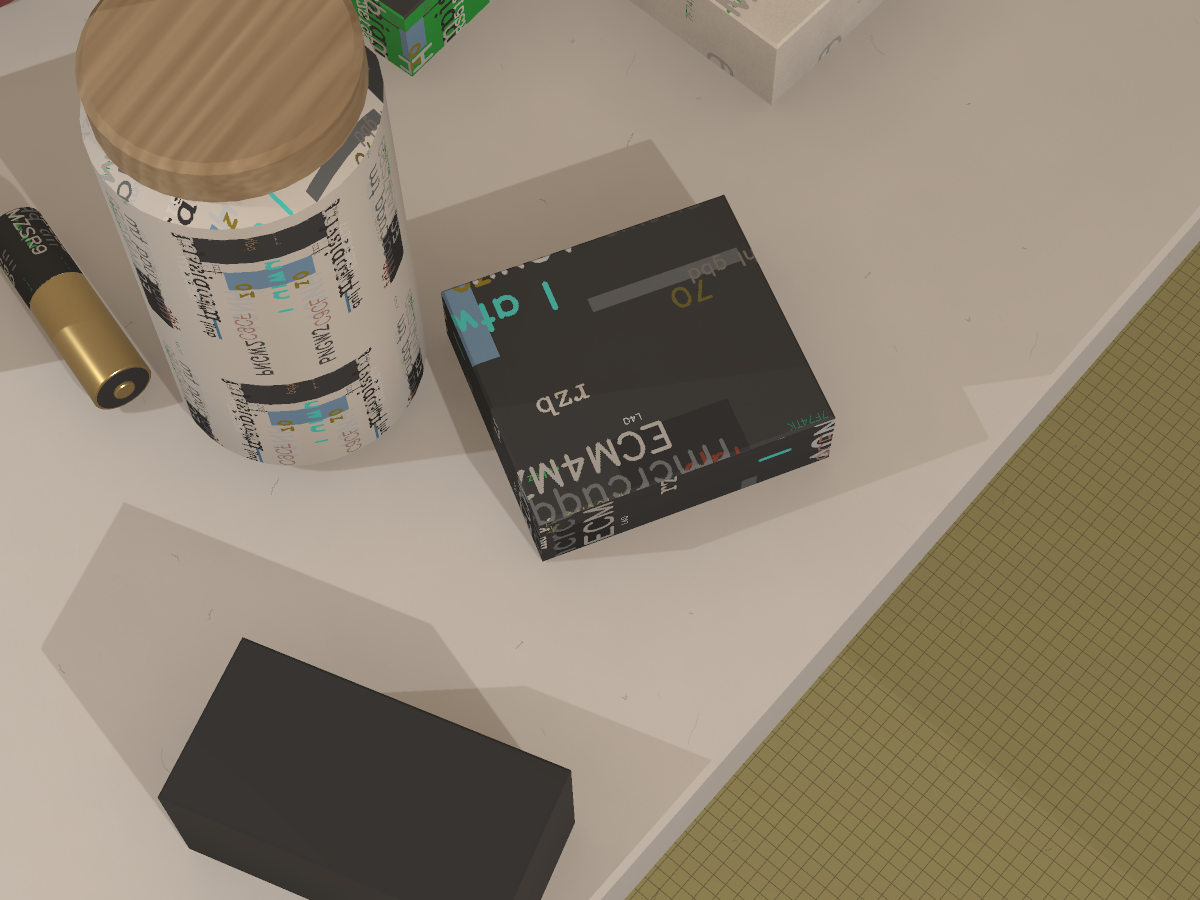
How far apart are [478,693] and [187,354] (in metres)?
0.12

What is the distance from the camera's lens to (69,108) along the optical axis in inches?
26.93

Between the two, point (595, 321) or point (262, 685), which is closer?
point (262, 685)

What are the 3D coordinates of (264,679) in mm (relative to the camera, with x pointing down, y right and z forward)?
(57, -83, 552)

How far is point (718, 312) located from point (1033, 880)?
0.73 m

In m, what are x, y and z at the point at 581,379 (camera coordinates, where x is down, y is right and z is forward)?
(-0.019, -0.005, 0.611)

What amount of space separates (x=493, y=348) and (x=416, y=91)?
111 millimetres

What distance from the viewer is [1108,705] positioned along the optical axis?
4.290ft

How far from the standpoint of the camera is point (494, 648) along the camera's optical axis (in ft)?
1.98

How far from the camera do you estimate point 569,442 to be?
23.72 inches

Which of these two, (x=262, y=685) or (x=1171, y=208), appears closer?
(x=262, y=685)

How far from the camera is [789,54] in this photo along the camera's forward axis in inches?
26.20

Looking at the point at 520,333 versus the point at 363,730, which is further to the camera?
the point at 520,333

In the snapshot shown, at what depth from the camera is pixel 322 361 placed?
1.885 ft

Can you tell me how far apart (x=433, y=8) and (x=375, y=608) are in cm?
18.8

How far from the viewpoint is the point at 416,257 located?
659 mm

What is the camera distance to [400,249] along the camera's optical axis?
57.3cm
